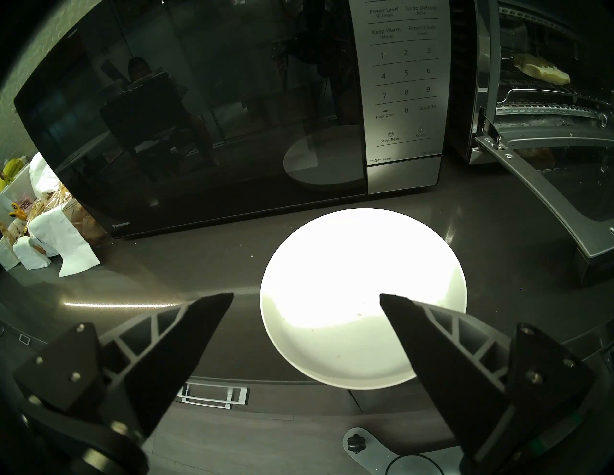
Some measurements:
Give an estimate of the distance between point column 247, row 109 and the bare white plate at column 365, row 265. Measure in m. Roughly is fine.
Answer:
~0.20 m
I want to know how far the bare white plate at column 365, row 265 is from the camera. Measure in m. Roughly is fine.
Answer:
~0.24 m
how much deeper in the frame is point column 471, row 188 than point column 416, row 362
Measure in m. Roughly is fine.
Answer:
~0.20 m
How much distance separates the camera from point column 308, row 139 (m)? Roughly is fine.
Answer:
~0.24 m
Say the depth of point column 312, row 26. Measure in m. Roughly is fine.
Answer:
~0.17 m
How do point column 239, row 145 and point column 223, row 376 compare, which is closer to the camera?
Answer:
point column 223, row 376
